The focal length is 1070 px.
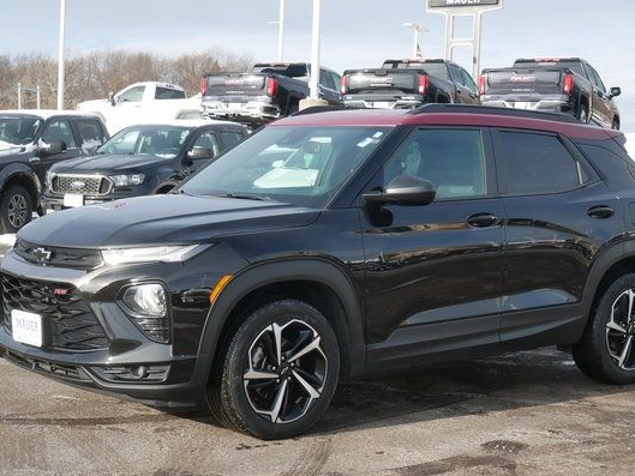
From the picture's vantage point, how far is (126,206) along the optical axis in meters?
5.83

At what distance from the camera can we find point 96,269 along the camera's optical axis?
5.17m

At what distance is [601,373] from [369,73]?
52.6 feet

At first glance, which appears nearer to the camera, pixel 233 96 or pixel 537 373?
pixel 537 373

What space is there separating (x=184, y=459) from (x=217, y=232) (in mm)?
1117

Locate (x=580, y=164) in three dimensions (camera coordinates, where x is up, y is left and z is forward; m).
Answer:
(0.48, -1.74, 7.01)

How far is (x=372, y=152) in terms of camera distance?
235 inches

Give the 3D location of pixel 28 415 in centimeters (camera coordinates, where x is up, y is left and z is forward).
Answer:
(-98, 159, 589)

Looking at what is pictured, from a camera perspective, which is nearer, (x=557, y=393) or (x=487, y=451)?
(x=487, y=451)

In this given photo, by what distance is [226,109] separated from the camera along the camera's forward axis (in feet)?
82.5

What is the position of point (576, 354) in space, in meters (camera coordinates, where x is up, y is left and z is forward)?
(-0.78, -1.73, 7.06)

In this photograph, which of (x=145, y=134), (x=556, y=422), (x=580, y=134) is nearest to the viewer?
(x=556, y=422)

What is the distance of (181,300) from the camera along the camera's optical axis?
16.7ft

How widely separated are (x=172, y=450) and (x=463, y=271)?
1954 millimetres

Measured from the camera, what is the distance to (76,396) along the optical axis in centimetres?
634

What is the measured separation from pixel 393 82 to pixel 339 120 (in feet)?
52.1

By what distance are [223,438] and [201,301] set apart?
828 millimetres

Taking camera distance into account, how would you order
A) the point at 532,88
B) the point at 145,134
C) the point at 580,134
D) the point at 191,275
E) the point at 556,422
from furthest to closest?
the point at 532,88, the point at 145,134, the point at 580,134, the point at 556,422, the point at 191,275

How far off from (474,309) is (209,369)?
1750 millimetres

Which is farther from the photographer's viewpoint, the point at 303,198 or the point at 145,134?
the point at 145,134

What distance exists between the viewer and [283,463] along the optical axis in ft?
16.7

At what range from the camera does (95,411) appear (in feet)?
19.6

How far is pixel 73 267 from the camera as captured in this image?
5.26 metres
